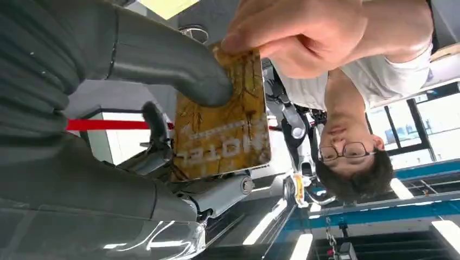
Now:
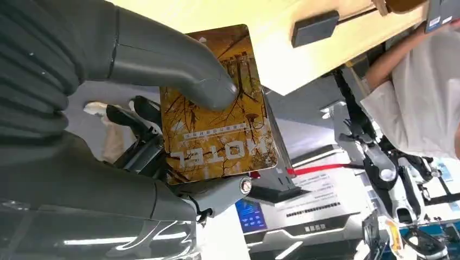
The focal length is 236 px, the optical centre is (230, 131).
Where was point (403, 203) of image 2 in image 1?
[307, 158]
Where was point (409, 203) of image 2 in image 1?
[312, 158]
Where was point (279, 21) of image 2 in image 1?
out of view
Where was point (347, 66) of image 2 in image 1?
hidden
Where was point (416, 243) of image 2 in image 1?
[315, 192]
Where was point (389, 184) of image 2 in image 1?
[298, 141]
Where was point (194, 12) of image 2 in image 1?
out of view
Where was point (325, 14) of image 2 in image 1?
out of view
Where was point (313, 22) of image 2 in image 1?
out of view
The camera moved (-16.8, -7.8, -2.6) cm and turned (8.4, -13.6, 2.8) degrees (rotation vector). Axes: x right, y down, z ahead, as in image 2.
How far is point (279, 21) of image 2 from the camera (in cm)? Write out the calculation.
Same point in image 1: out of view, so can't triangulate
Depth: about 34.7 cm
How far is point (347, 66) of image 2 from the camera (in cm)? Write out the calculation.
Same point in image 1: hidden, so can't triangulate
Depth: about 234.8 cm
